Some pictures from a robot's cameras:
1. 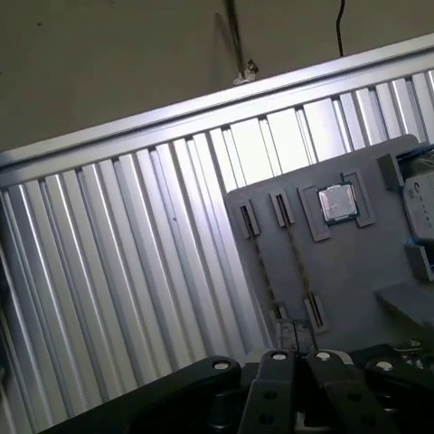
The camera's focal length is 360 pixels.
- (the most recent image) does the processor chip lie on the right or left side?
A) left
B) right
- B)
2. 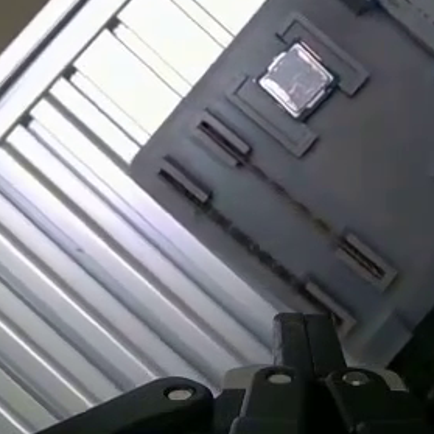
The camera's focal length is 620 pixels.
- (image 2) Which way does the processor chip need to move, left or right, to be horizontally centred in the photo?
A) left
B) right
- A)
